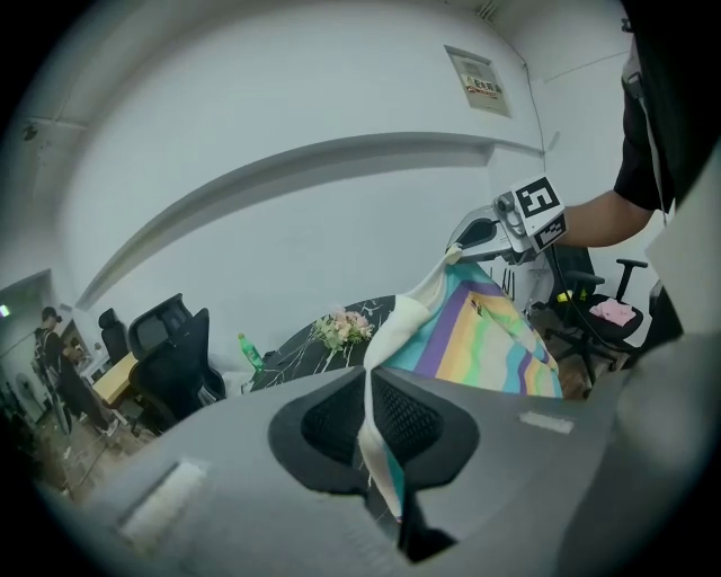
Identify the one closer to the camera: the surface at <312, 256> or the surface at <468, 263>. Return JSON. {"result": "surface at <468, 263>"}
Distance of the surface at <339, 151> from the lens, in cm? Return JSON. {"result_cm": 78.8}
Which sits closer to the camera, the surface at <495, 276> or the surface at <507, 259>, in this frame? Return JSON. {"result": "surface at <507, 259>"}
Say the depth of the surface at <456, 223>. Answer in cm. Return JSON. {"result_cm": 100.8}
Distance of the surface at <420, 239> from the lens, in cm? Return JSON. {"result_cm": 100.8}
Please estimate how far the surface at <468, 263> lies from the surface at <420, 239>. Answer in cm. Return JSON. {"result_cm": 80.5}
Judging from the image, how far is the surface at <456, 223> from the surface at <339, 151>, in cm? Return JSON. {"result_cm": 84.0}
